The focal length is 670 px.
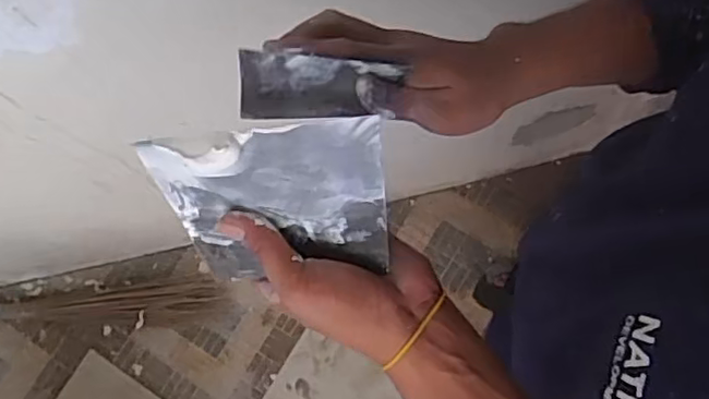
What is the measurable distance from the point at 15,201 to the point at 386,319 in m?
0.92

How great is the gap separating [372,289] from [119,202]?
91.9 cm

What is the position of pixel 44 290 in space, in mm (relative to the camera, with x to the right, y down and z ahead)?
(-724, 213, 1572)

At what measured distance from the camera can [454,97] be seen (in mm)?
394

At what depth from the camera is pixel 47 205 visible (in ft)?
3.75

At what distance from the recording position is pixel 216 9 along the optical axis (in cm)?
67.0

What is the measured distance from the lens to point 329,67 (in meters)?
0.36

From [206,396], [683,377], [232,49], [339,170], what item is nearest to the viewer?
[683,377]

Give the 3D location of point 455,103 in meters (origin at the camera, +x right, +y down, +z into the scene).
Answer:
(0.059, -0.057, 0.395)

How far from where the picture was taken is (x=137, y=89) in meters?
0.79

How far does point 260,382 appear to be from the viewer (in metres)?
1.49

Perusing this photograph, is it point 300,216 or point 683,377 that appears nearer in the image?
point 683,377

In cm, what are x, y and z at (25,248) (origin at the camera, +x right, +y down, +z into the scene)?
(-65.3, 9.6, 133.7)

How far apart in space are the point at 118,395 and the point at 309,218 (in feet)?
4.20

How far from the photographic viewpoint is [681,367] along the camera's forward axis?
263mm

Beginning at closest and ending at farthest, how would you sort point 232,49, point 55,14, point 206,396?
point 55,14 < point 232,49 < point 206,396

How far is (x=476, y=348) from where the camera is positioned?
15.21 inches

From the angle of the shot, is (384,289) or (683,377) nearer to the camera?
(683,377)

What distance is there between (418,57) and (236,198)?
0.439 feet

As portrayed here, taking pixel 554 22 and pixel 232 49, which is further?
pixel 232 49

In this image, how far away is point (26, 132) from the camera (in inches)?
33.39

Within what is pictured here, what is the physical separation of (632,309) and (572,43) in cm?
19.7

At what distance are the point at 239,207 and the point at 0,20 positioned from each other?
0.37m
